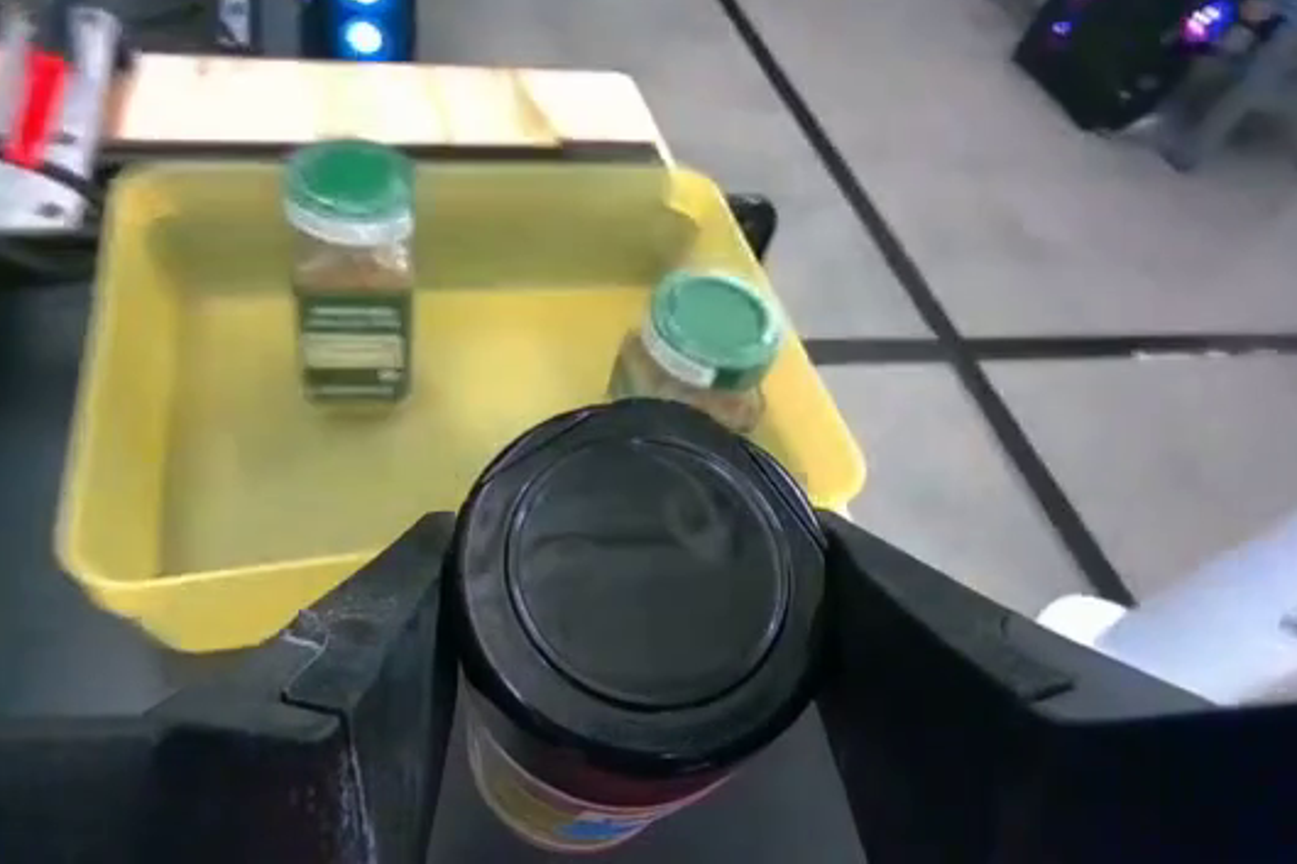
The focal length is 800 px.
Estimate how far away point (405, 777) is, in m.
0.076
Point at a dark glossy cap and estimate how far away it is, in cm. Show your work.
Position in the image: (635, 573)
Edge pixels: (636, 400), (636, 774)
Span in the image = 774 - 400 = 374 px
Actual span ≈ 4.3 cm
Depth = focal length · actual span / span in the image = 800 · 4.3 / 374 = 9.2 cm
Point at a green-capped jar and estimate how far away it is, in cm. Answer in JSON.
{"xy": [346, 175], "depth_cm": 26.4}
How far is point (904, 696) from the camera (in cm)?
7.5
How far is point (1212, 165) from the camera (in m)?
2.459
